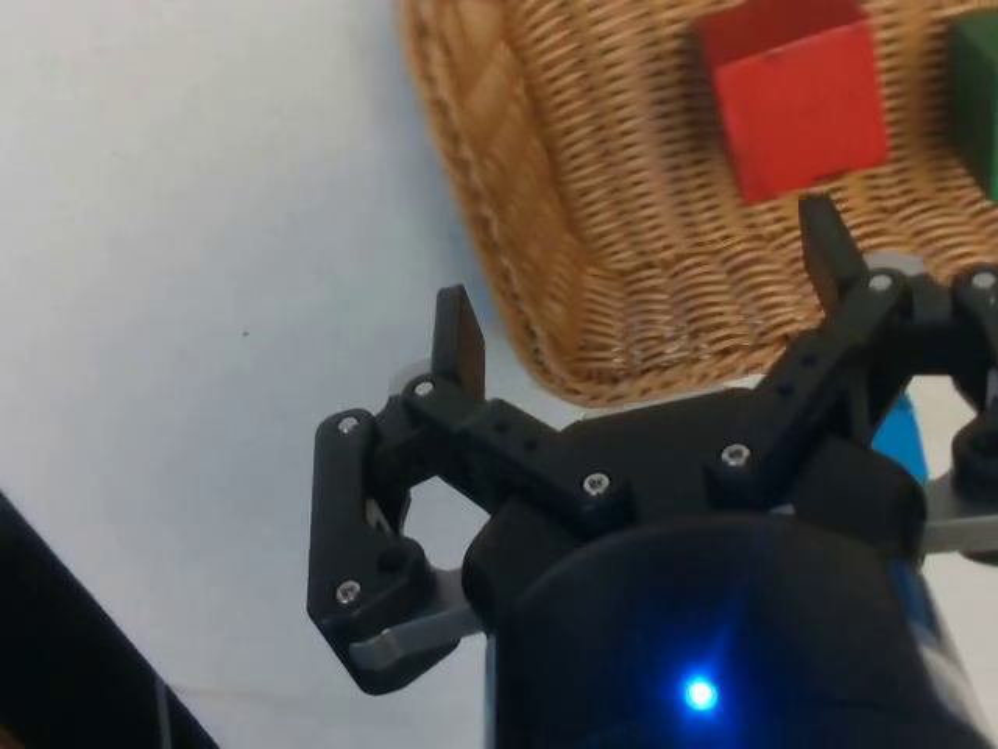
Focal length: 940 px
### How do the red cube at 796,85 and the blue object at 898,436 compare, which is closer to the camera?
the red cube

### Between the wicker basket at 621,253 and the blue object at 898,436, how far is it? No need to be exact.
148 mm

